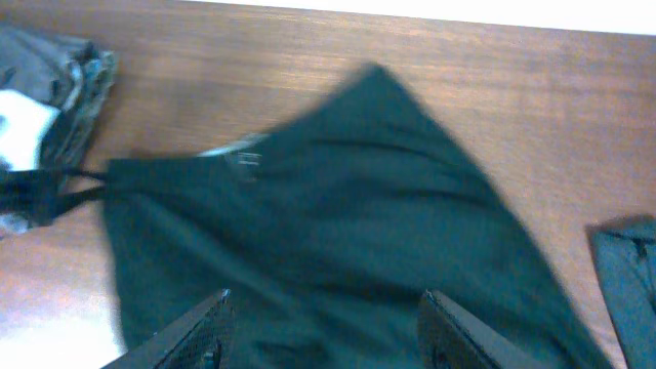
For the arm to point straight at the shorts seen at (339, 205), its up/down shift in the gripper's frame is 13.4 centimeters down.
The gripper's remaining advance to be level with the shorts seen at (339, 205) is 30.9 centimeters.
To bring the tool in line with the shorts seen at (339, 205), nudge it right.
